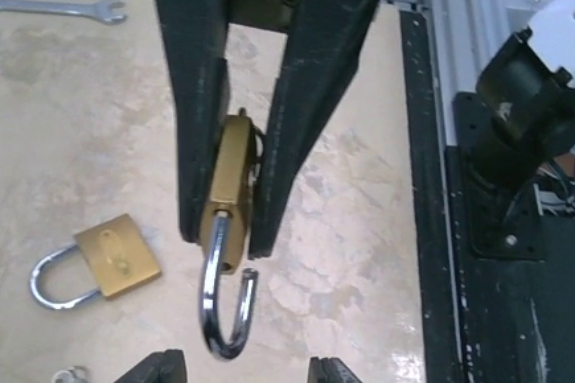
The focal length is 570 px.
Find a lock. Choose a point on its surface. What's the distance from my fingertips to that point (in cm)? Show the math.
Where the fingertips would meet: pixel (246, 367), depth ≈ 14.8 cm
Lock: pixel (113, 247), depth ≈ 48.0 cm
Ahead = object depth - fingertip depth = 48.0 - 14.8 = 33.2 cm
Right of the fingertips ≈ -12.8 cm
Down from the fingertips ≈ -4.6 cm
Distance = √(ahead² + right² + down²) = √(33.2² + (-12.8)² + (-4.6)²) = 35.9 cm
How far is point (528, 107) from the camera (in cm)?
44.5
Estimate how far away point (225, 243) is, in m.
0.151
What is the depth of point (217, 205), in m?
0.149
